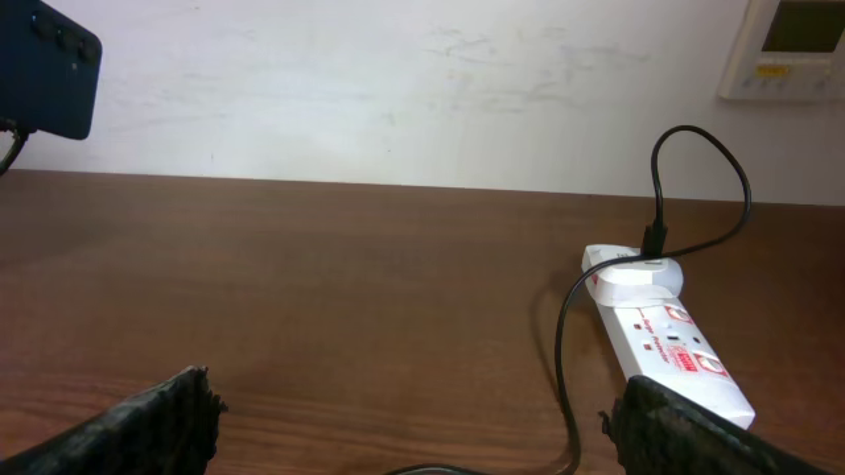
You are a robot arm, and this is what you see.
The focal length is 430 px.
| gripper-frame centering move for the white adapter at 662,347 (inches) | right 6.9, then down 5.1 |
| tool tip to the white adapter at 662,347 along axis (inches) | 6.9 |
